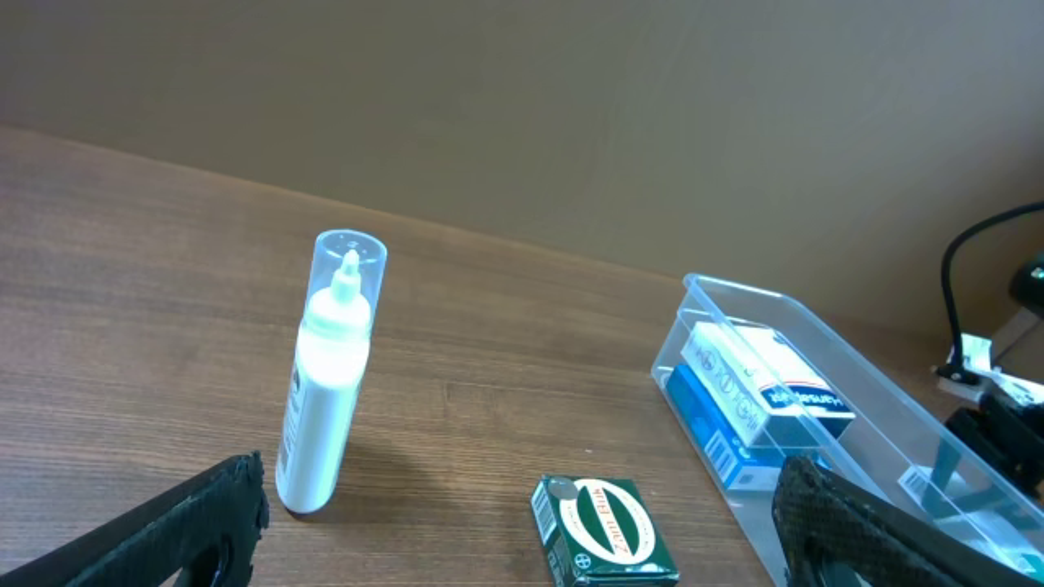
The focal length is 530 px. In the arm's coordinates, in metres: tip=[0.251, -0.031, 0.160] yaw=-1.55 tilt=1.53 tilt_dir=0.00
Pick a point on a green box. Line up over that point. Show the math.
Green box: pixel (599, 537)
Where the gripper would land: below the picture
Gap right in the picture ≈ 0.093 m
Gap up in the picture ≈ 0.114 m
Picture right, in the arm's axes = (cos(yaw), sin(yaw)) = (cos(-1.55), sin(-1.55)) = (0.021, -1.000)
Picture up, in the arm's axes = (-sin(yaw), cos(yaw)) = (1.000, 0.021)
Move = gap right × picture right + gap up × picture up = 0.093 × (0.021, -1.000) + 0.114 × (1.000, 0.021) = (0.116, -0.091) m
Target = tip + move = (0.251, -0.031) + (0.116, -0.091) = (0.367, -0.122) m
Length of the move = √(0.116² + (-0.091)²) = 0.147 m
Lined up before the move (within 0.02 m)? 0.147 ≥ 0.02, so no
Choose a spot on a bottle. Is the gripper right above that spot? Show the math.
Bottle: pixel (331, 353)
Where the gripper would land: below the picture
Gap right in the picture ≈ -0.058 m
Gap up in the picture ≈ 0.112 m
Picture right, in the arm's axes = (cos(yaw), sin(yaw)) = (cos(-1.55), sin(-1.55)) = (0.021, -1.000)
Picture up, in the arm's axes = (-sin(yaw), cos(yaw)) = (1.000, 0.021)
Move = gap right × picture right + gap up × picture up = -0.058 × (0.021, -1.000) + 0.112 × (1.000, 0.021) = (0.111, 0.060) m
Target = tip + move = (0.251, -0.031) + (0.111, 0.060) = (0.362, 0.029) m
Length of the move = √(0.111² + 0.060²) = 0.126 m
Lined up (within 0.02 m)? 0.126 ≥ 0.02, so no
